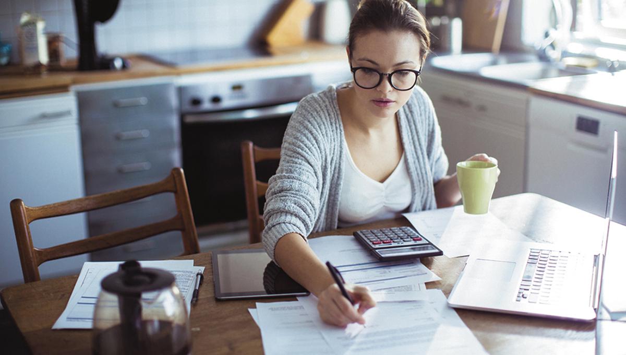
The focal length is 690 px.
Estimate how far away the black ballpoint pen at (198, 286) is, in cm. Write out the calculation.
Edge pixels: (200, 272), (194, 304)
True size parallel to the image plane ~ 6.1 cm
Size in the image = sqrt((200 - 194)**2 + (304 - 272)**2) = 33 px
Depth = focal length * true size / size in the image = 690 * 6.1 / 33 = 127.5 cm
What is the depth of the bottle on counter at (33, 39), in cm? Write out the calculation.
Edge pixels: (27, 12), (33, 67)
True size parallel to the image plane ~ 24.4 cm
Size in the image = sqrt((33 - 27)**2 + (67 - 12)**2) = 55 px
Depth = focal length * true size / size in the image = 690 * 24.4 / 55 = 306.1 cm
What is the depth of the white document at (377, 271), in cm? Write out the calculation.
Edge pixels: (311, 238), (432, 282)
True size parallel to the image plane ~ 25.5 cm
Size in the image = sqrt((432 - 311)**2 + (282 - 238)**2) = 129 px
Depth = focal length * true size / size in the image = 690 * 25.5 / 129 = 136.4 cm
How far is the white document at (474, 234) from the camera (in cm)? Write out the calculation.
Edge pixels: (403, 215), (529, 240)
True size parallel to the image plane ~ 29.4 cm
Size in the image = sqrt((529 - 403)**2 + (240 - 215)**2) = 128 px
Depth = focal length * true size / size in the image = 690 * 29.4 / 128 = 158.5 cm
